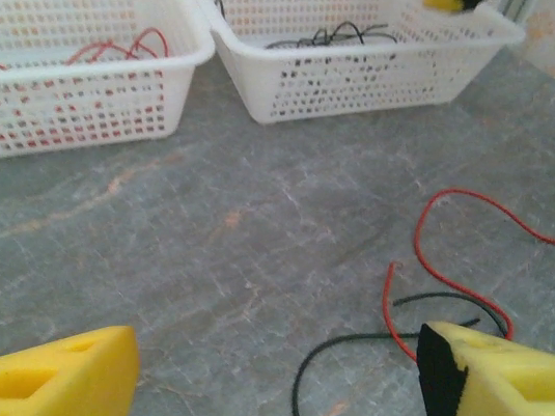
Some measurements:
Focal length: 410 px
Say the depth of point (78, 170). Measure in centimeters. 37.3 cm.
Could you estimate how far point (384, 405) is from the camera? Measure in centimeters. 26.3 cm.
Guess how far point (343, 10) is from the lens. Measure in centimeters. 60.6 cm.
Check whether the distance from the camera to point (435, 106) is below 23 cm. (Y/N) N.
